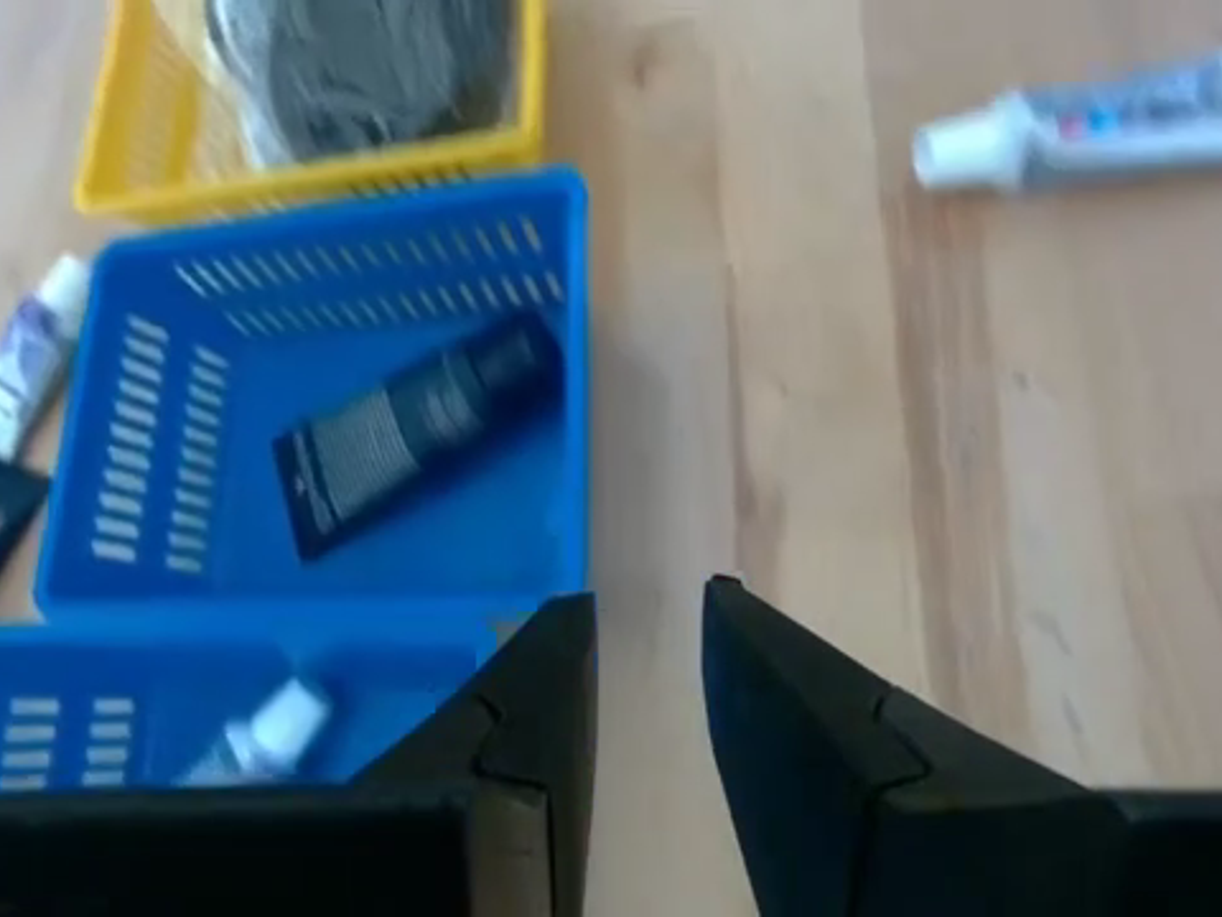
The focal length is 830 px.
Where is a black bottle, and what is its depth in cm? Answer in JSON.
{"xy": [423, 436], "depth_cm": 24.1}
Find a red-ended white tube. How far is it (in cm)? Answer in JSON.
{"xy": [1131, 115], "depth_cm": 21.7}
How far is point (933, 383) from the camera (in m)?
0.23
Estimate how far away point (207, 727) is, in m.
0.26
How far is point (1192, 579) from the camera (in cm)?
19.9
